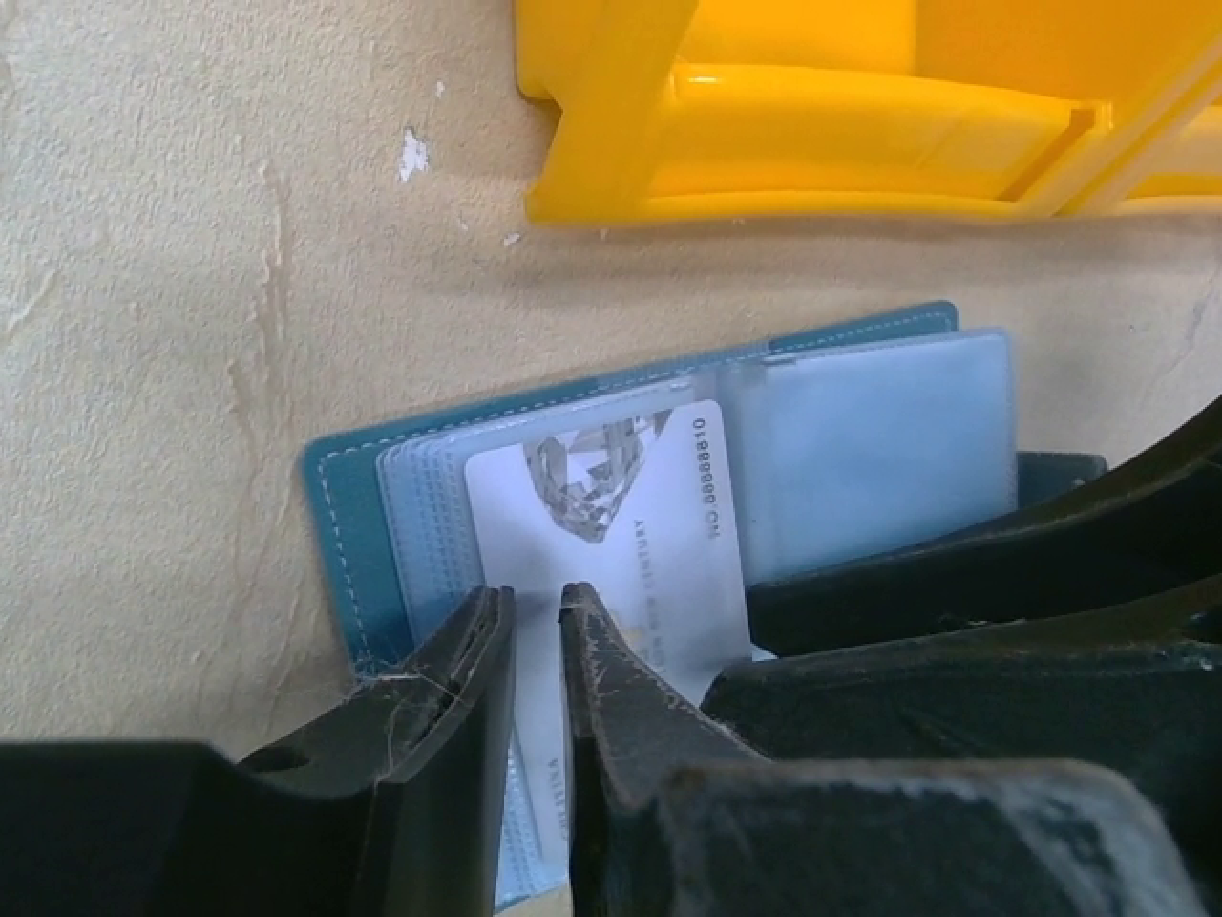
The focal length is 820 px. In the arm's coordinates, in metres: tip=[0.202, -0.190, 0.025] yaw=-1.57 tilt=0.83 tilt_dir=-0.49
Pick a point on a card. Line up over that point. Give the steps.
Card: at (602, 501)
Going straight down, the gripper lands at: (501, 584)
Error right in the picture ~ 0.017 m
Error up in the picture ~ 0.017 m
Picture right, in the arm's axes = (cos(yaw), sin(yaw)) = (cos(-1.57), sin(-1.57)) = (0.001, -1.000)
Picture up, in the arm's axes = (-sin(yaw), cos(yaw)) = (1.000, 0.001)
Move = error right * picture right + error up * picture up = 0.017 * (0.001, -1.000) + 0.017 * (1.000, 0.001) = (0.017, -0.017) m
New position = tip + move = (0.202, -0.190) + (0.017, -0.017) = (0.219, -0.207) m
Length of the move = sqrt(0.017**2 + (-0.017)**2) = 0.024 m
Already lined up (within 0.02 m)? 0.024 >= 0.02, so no
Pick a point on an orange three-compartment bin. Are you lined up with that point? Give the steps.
Orange three-compartment bin: at (995, 109)
Going straight down, the gripper lands at: (501, 584)
Error right in the picture ~ 0.073 m
Error up in the picture ~ 0.088 m
Picture right, in the arm's axes = (cos(yaw), sin(yaw)) = (cos(-1.57), sin(-1.57)) = (0.001, -1.000)
Picture up, in the arm's axes = (-sin(yaw), cos(yaw)) = (1.000, 0.001)
Move = error right * picture right + error up * picture up = 0.073 * (0.001, -1.000) + 0.088 * (1.000, 0.001) = (0.088, -0.073) m
New position = tip + move = (0.202, -0.190) + (0.088, -0.073) = (0.290, -0.263) m
Length of the move = sqrt(0.088**2 + (-0.073)**2) = 0.114 m
Lined up (within 0.02 m)? 0.114 >= 0.02, so no
